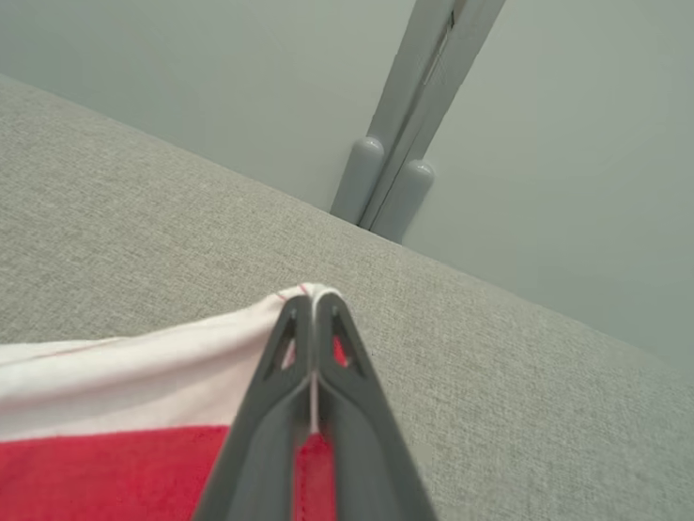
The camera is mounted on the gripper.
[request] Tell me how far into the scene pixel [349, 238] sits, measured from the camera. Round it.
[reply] approximately 26 centimetres
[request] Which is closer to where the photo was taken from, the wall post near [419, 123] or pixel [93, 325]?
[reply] pixel [93, 325]
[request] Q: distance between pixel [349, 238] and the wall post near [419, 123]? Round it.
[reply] approximately 32 centimetres
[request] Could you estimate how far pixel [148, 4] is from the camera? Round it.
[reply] approximately 53 centimetres
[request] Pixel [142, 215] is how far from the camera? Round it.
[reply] approximately 22 centimetres
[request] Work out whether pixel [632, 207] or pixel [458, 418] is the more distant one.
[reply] pixel [632, 207]
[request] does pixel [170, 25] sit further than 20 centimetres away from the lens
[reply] yes
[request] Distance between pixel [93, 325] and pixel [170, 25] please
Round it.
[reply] approximately 49 centimetres
